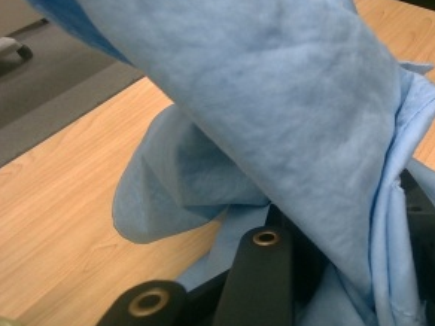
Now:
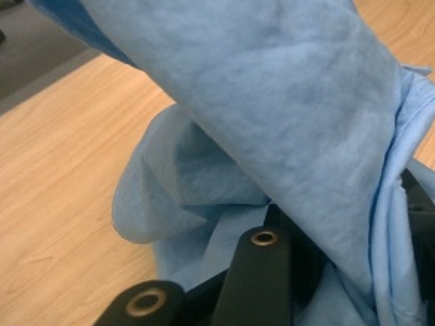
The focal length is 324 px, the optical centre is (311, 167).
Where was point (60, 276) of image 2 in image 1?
[125, 259]
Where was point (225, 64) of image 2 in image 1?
moved
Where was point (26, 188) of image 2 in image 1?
[90, 188]
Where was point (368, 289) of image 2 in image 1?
moved
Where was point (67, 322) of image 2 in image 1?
hidden
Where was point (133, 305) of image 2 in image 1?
on the gripper
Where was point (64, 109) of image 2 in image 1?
[118, 122]
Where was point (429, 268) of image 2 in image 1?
on the gripper
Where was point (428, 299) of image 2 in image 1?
on the gripper
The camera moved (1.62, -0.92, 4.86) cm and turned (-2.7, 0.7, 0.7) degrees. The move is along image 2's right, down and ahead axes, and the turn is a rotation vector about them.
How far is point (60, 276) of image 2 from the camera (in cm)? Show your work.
In image 1: (125, 259)
Lens distortion: small
Corrected for the turn = (125, 259) rotated by (2.7, -0.7, -0.7) degrees = (123, 246)
Parallax in x = 123 − 60 = 63 px
Pixels from centre = 123 − 311 = -188 px
Depth = (focal length × move right − pixels from centre × move ahead) / parallax = (324 × 1.62 − (-188) × 4.86) / 63 = (524.88 − (-913.68)) / 63 = 1438.56 / 63 = 22.8 cm
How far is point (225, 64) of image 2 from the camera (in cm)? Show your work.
In image 1: it moved, so can't triangulate
Depth by eye ≈ 6.5 cm
